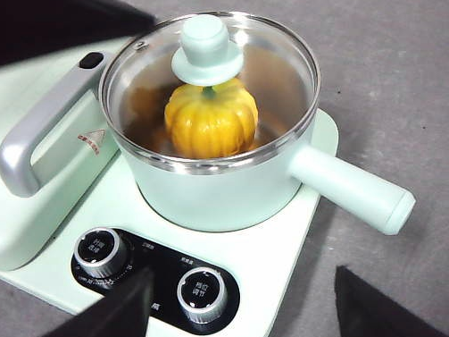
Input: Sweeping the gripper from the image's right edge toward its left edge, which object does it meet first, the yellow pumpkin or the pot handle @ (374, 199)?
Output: the pot handle
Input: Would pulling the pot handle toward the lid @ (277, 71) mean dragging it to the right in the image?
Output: no
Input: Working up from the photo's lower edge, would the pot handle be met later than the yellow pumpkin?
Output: no
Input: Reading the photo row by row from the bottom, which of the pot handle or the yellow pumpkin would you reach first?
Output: the pot handle
